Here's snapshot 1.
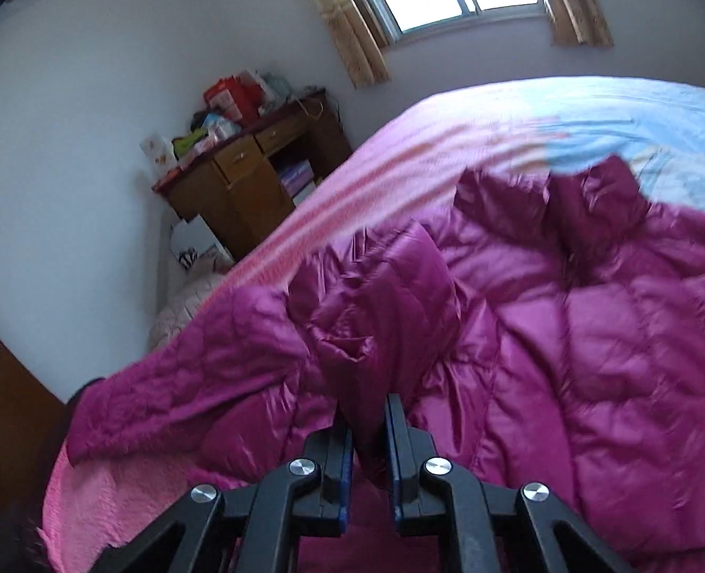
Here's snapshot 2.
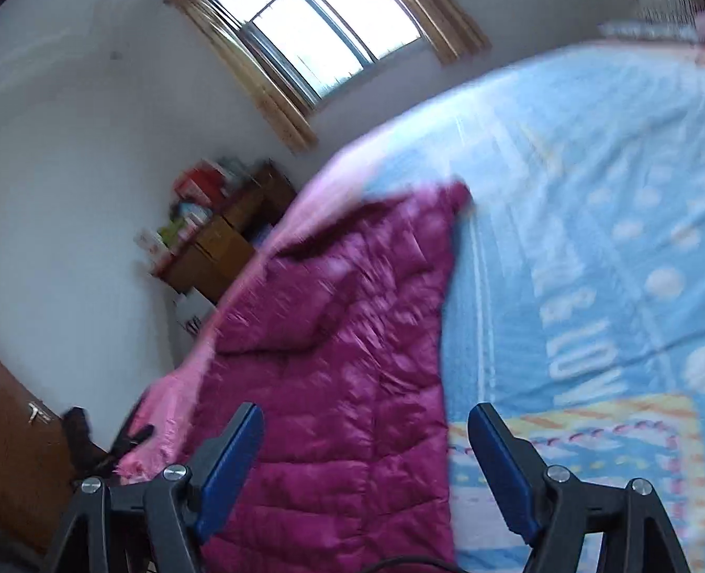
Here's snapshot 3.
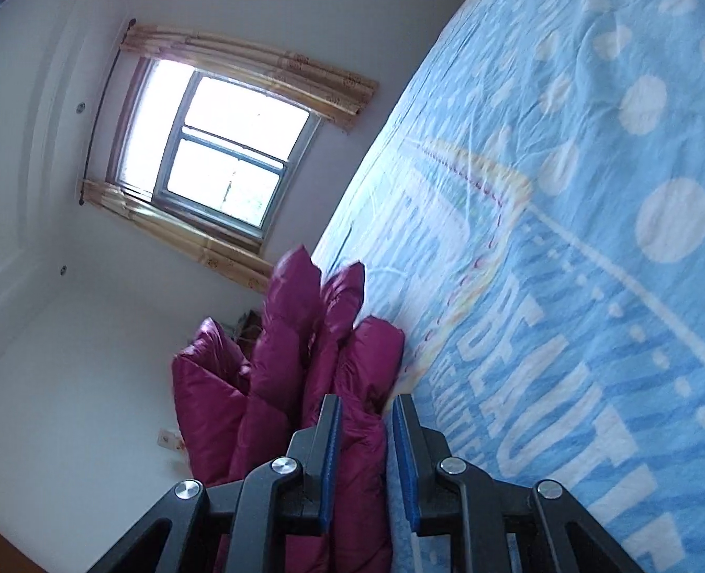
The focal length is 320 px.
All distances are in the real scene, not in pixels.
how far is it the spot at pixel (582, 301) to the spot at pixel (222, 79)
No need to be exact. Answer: 2216 mm
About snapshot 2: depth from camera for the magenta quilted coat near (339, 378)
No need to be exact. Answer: 288 mm
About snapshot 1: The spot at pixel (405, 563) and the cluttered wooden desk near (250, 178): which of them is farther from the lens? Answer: the cluttered wooden desk near (250, 178)
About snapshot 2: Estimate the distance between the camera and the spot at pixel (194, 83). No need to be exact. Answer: 1952 mm
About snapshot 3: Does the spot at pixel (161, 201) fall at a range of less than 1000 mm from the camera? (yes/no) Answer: no
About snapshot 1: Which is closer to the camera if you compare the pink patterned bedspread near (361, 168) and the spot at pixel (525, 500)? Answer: the spot at pixel (525, 500)
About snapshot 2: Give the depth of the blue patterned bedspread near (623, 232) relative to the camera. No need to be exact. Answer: 202 mm
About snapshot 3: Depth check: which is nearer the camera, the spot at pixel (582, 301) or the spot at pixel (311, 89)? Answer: the spot at pixel (582, 301)
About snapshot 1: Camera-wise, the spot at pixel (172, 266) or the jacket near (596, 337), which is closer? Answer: the jacket near (596, 337)
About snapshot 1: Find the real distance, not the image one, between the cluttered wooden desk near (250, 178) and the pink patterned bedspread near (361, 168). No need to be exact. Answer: 1073 mm
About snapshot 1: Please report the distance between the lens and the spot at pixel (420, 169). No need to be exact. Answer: 417 mm
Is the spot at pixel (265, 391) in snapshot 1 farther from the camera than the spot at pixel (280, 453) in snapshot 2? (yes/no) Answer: no
